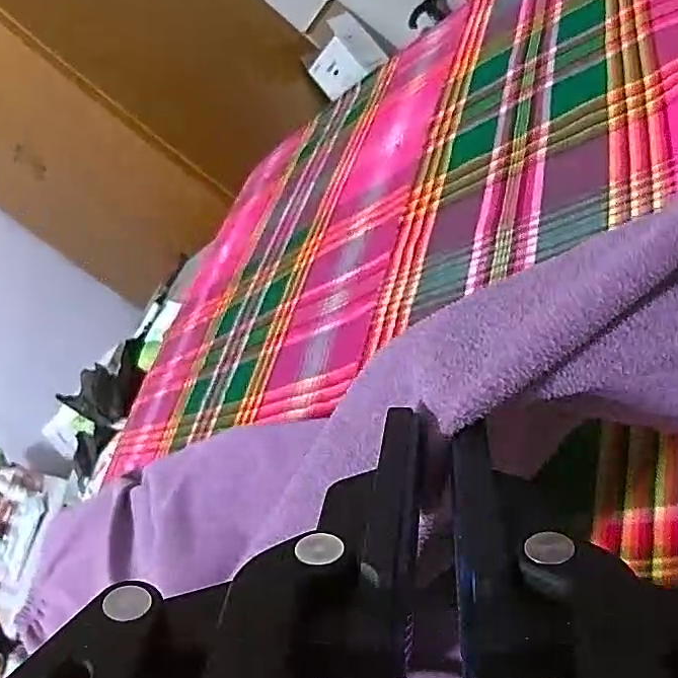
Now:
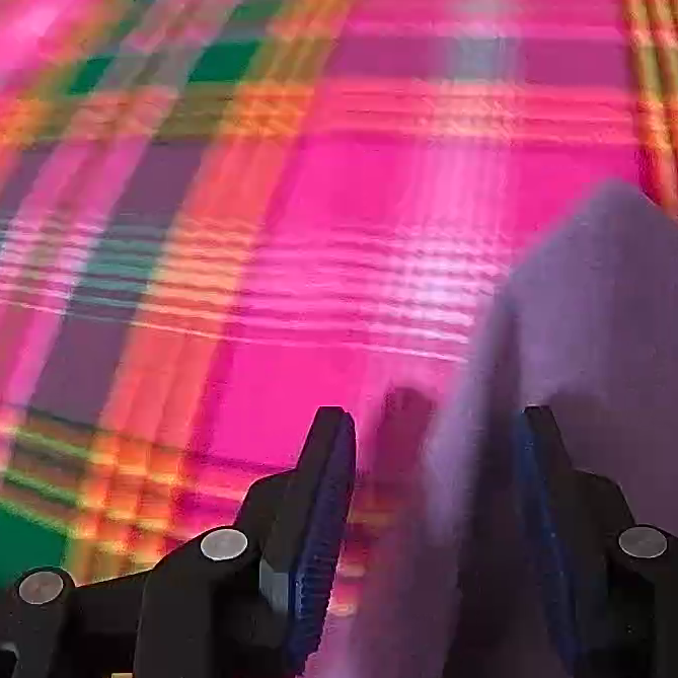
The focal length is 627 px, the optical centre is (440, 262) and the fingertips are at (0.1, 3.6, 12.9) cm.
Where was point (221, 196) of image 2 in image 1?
[621, 162]
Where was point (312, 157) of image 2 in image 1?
[675, 111]
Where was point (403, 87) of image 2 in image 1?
out of view
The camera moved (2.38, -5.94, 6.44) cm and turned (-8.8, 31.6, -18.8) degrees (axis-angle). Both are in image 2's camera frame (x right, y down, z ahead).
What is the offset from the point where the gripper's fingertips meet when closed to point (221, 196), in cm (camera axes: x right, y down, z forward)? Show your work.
Same point in image 1: (621, 162)
Lens distortion: small
Corrected for the turn = (621, 162) rotated by (8.8, -31.6, 18.8) degrees = (312, 70)
Shift in y = 70 - 196 = -126 px
Pixels from centre = 70 - 262 = -192 px
Depth = (focal length * move down - pixels from centre * move ahead) / shift = (627 * (-5.94) - (-192) * 6.44) / (-126) = (-3724.38 - (-1236.48)) / (-126) = -2487.9 / (-126) = 19.7 cm
Right of the camera ≈ -7.2 cm
Down from the camera ≈ -2.2 cm
Offset = (right, down, depth) - fingertips = (-7.2, -2.2, 19.7) - (0.1, 3.6, 12.9) = (-7.3, -5.8, 6.8) cm
Is that point where the fingertips would close? no
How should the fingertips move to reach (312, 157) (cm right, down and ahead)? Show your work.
Same point in image 1: (675, 111)
Lens distortion: significant, but it mostly cancels in the depth
Corrected for the turn = (675, 111) rotated by (8.8, -31.6, 18.8) degrees = (376, 45)
Shift in y = 45 - 157 = -112 px
Pixels from centre = 45 - 262 = -217 px
Depth = (focal length * move down - pixels from centre * move ahead) / shift = (627 * (-5.94) - (-217) * 6.44) / (-112) = (-3724.38 - (-1397.48)) / (-112) = -2326.9 / (-112) = 20.8 cm
Right of the camera = (x - centre x) * depth / focal length = (312 - 440) * 20.8 / 627 = -4.2 cm
Down from the camera = (y - centre y) * depth / focal length = (157 - 262) * 20.8 / 627 = -3.5 cm
Offset = (right, down, depth) - fingertips = (-4.2, -3.5, 20.8) - (0.1, 3.6, 12.9) = (-4.3, -7.1, 7.9) cm
Is that point where the fingertips would close? no
